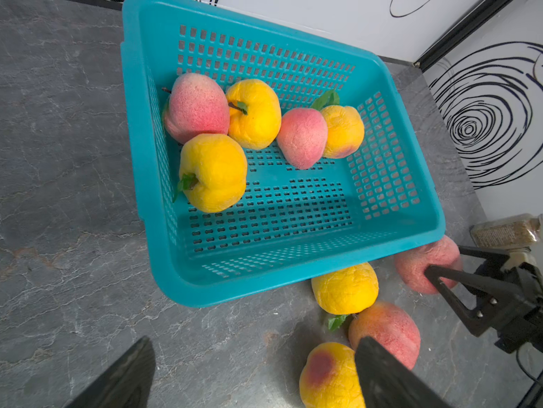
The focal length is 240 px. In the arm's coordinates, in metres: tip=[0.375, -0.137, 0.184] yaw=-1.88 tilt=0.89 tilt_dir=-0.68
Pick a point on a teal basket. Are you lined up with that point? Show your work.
Teal basket: at (328, 217)
Spot straight below the gripper: (185, 321)
Gap right in the image ≈ 0.201 m
Gap up in the image ≈ 0.131 m
Image right, in the arm's axes = (cos(yaw), sin(yaw)) = (cos(-1.88), sin(-1.88)) = (-0.304, -0.953)
Image up, in the arm's axes = (-sin(yaw), cos(yaw)) = (0.953, -0.304)
Move = gap right × image right + gap up × image up = 0.201 × (-0.304, -0.953) + 0.131 × (0.953, -0.304) = (0.064, -0.231) m
New position = tip + move = (0.375, -0.137) + (0.064, -0.231) = (0.439, -0.368) m
Distance to move = √(0.064² + (-0.231)²) = 0.240 m
Lined up (within 0.02 m)? 0.240 ≥ 0.02, so no
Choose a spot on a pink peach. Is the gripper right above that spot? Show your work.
Pink peach: at (302, 137)
Spot straight below the gripper: (185, 321)
Gap right in the image ≈ 0.114 m
Gap up in the image ≈ 0.201 m
Image right, in the arm's axes = (cos(yaw), sin(yaw)) = (cos(-1.88), sin(-1.88)) = (-0.304, -0.953)
Image up, in the arm's axes = (-sin(yaw), cos(yaw)) = (0.953, -0.304)
Move = gap right × image right + gap up × image up = 0.114 × (-0.304, -0.953) + 0.201 × (0.953, -0.304) = (0.157, -0.170) m
New position = tip + move = (0.375, -0.137) + (0.157, -0.170) = (0.532, -0.307) m
Distance to move = √(0.157² + (-0.170)²) = 0.231 m
Lined up (within 0.02 m)? 0.231 ≥ 0.02, so no
